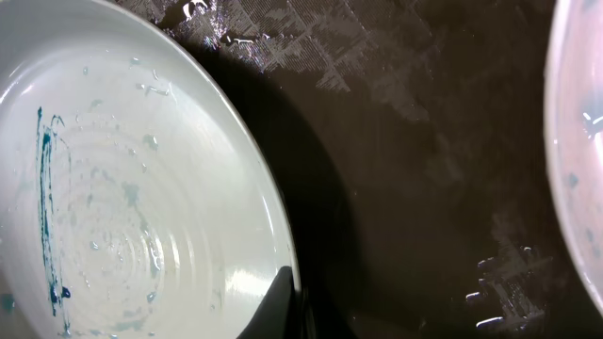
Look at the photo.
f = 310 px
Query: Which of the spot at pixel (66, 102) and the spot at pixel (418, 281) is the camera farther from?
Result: The spot at pixel (66, 102).
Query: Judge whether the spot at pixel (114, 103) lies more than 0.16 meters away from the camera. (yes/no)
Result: No.
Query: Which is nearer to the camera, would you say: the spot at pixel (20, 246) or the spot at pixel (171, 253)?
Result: The spot at pixel (171, 253).
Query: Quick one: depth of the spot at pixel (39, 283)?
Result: 0.140 meters.
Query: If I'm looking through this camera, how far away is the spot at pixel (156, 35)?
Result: 0.098 meters.
